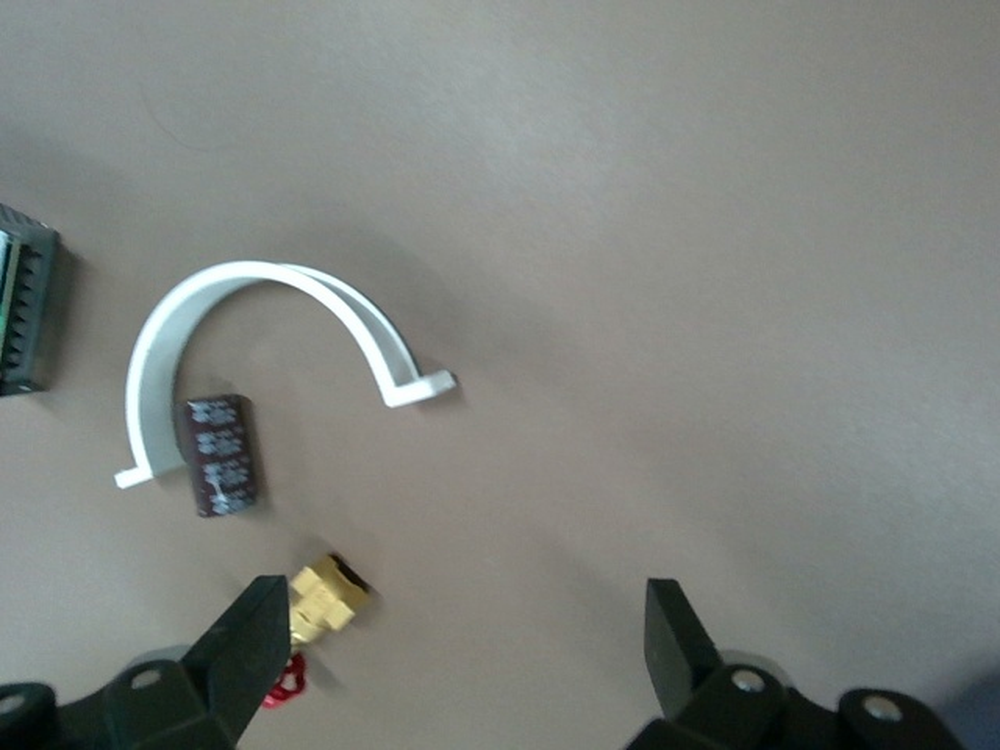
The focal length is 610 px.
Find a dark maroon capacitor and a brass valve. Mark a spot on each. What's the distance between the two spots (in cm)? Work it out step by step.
Dark maroon capacitor: at (219, 453), depth ≈ 31.1 cm
Brass valve: at (325, 599), depth ≈ 30.7 cm
Gap in the image plane ≈ 9.2 cm
Depth gap = 31.1 − 30.7 = 0.4 cm
Total distance = √(gap in the image plane² + depth gap²) = √(9.2² + 0.4²) = 9.2 cm
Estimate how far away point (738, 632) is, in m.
0.28
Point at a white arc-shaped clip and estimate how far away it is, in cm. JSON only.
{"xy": [153, 375], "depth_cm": 32.6}
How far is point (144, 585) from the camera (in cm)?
36.9
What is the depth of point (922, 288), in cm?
24.0
